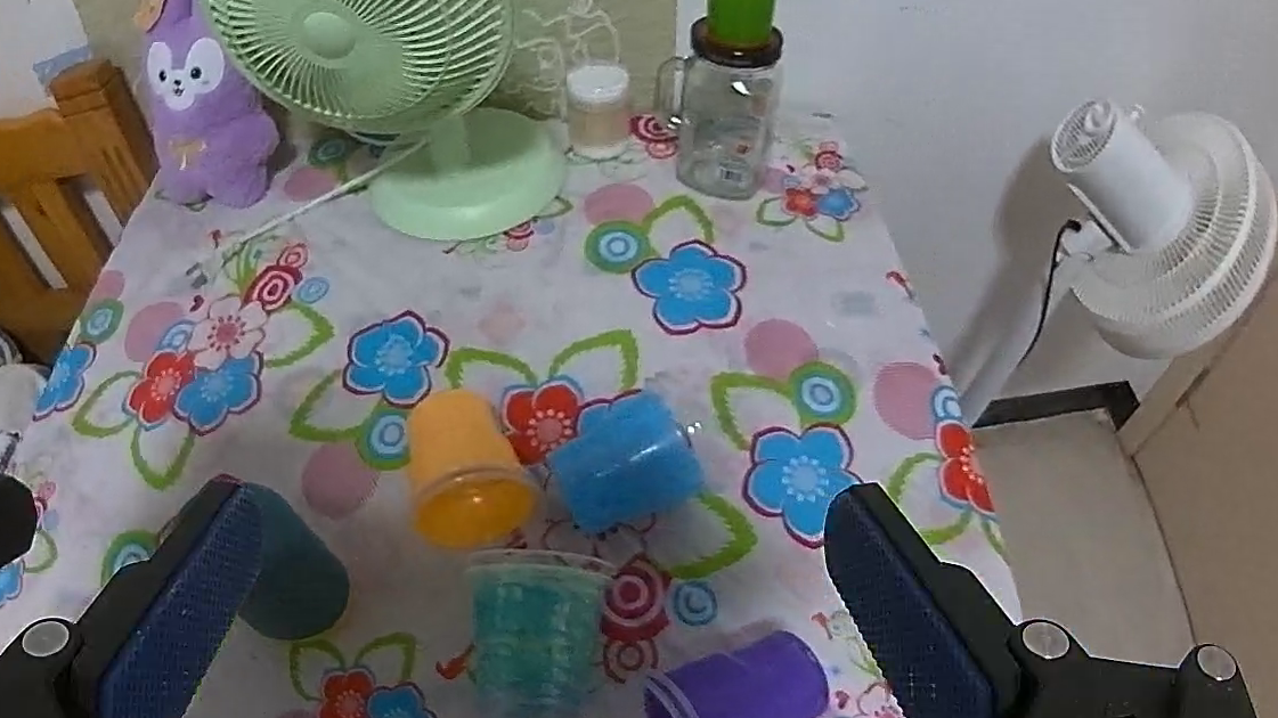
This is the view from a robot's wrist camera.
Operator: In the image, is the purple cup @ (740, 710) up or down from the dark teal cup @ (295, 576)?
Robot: Down.
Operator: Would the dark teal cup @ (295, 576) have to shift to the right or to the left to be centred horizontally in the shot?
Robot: Right.
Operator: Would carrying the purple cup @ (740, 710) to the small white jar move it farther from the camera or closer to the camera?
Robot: Farther.
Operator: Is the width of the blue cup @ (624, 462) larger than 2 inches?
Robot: Yes.
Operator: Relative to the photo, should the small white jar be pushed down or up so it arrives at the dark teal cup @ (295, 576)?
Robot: Down.
